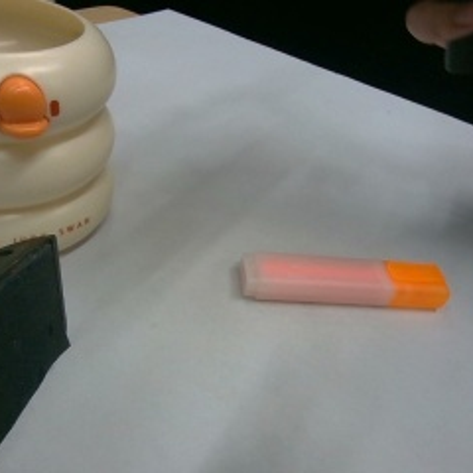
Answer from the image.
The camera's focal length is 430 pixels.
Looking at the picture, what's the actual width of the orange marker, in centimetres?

2.4

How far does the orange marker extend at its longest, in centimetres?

11.3

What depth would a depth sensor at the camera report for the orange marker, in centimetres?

21.9

